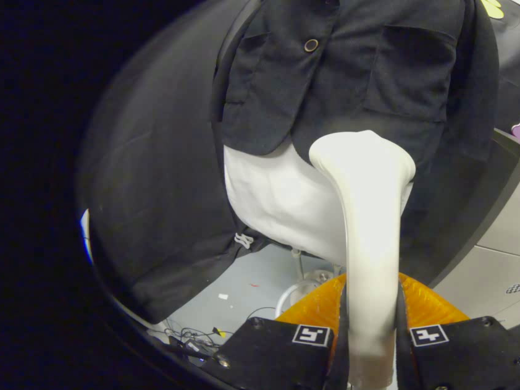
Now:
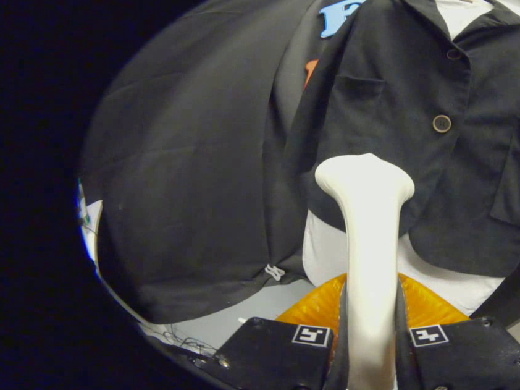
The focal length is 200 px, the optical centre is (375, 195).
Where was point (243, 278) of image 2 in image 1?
[216, 252]
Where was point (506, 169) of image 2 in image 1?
[375, 65]
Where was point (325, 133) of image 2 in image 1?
[230, 80]
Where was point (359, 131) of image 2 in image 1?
[250, 69]
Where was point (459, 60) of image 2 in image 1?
[333, 1]
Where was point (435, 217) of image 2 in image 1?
[312, 120]
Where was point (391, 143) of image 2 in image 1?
[273, 71]
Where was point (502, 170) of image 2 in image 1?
[371, 67]
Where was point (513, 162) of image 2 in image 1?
[383, 59]
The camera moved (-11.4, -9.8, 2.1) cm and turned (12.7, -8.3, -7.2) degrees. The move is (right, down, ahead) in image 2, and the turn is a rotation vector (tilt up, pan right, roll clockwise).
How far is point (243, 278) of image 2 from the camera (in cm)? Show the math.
Match in image 1: (216, 252)
Lens distortion: too large to triangulate
Depth by eye ≈ 98.5 cm
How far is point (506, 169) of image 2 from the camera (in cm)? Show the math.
Match in image 1: (375, 65)
Lens distortion: too large to triangulate
Depth by eye ≈ 20.8 cm
